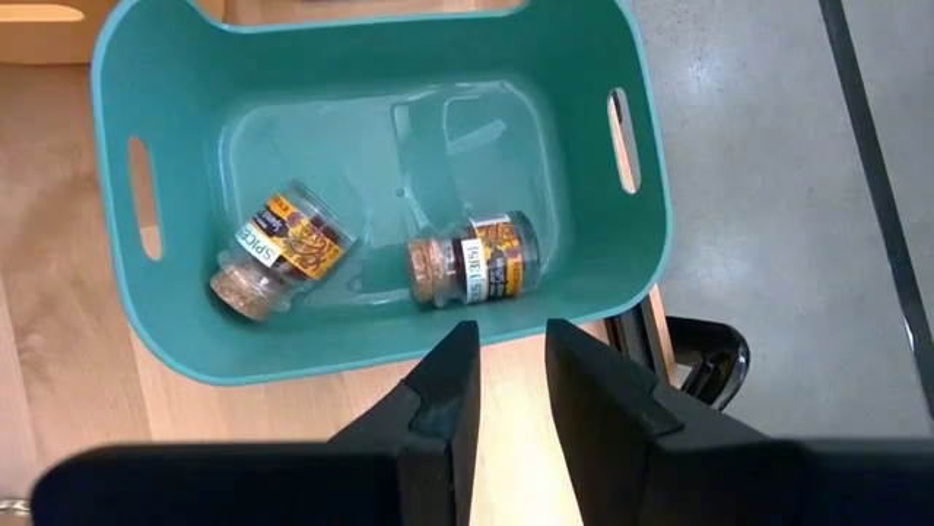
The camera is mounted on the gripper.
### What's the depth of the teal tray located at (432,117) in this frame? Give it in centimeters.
26.2 cm

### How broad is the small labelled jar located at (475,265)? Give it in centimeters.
3.9 cm

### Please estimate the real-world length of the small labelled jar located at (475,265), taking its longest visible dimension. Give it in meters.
0.060 m

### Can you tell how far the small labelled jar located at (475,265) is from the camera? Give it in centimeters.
21.5 cm

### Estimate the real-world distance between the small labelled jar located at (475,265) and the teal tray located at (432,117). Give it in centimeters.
9.6 cm

